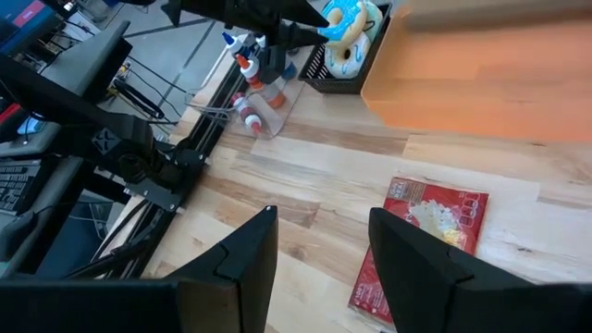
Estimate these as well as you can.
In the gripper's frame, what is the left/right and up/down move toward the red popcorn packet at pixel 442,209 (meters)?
0.149 meters right / 0.102 meters down
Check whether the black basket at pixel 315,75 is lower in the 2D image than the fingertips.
No
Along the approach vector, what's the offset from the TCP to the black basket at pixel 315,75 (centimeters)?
About 43.3 centimeters
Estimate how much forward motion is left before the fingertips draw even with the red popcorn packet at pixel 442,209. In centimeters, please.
About 19.5 centimeters
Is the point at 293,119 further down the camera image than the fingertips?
No
